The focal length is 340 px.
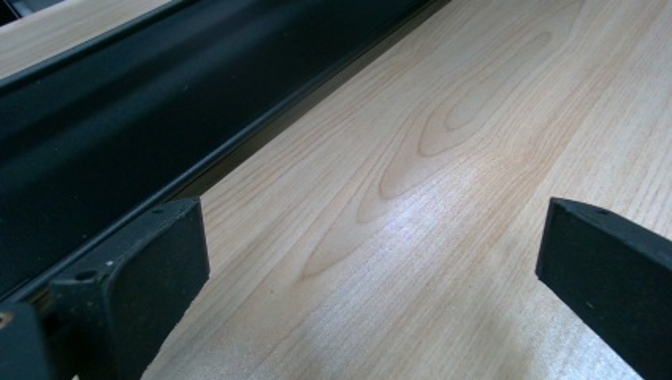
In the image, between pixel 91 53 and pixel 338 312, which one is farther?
pixel 91 53

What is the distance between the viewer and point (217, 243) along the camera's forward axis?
0.154 meters

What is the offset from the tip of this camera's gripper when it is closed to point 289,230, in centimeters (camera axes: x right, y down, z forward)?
(-3.1, 1.1, 4.0)

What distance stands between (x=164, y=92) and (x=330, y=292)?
16.3 cm

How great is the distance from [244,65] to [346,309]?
0.166 m

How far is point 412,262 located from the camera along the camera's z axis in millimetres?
135

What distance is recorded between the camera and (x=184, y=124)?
192 mm

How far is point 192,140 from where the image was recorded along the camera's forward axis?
0.184 meters

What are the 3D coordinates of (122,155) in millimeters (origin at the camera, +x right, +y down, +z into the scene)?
(-113, -18, 182)

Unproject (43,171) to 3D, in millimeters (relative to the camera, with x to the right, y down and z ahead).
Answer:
(-155, -10, 181)

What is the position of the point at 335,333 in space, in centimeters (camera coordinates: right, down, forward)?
(0.0, 5.1, 12.2)

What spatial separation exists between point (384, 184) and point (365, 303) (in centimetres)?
5.7

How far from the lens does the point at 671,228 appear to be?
0.126 metres

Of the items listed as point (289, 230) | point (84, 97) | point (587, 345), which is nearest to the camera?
point (587, 345)

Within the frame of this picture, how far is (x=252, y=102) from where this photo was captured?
19.9cm

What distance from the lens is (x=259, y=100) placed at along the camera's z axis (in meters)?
0.199

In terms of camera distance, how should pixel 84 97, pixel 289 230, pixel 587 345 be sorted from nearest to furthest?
1. pixel 587 345
2. pixel 289 230
3. pixel 84 97

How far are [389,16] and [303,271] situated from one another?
19.0cm

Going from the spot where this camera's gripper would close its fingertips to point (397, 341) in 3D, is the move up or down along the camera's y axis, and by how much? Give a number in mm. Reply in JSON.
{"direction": "down", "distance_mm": 46}

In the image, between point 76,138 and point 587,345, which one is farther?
point 76,138

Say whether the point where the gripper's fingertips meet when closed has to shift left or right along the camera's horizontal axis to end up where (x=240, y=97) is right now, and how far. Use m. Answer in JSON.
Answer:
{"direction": "left", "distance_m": 0.066}

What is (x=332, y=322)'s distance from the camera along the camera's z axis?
0.125m

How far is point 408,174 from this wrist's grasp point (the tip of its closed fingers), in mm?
58

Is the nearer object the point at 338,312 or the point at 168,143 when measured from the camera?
the point at 338,312

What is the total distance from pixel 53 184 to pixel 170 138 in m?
0.062

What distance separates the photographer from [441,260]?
13.4 cm

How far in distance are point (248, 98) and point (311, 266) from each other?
0.367 ft
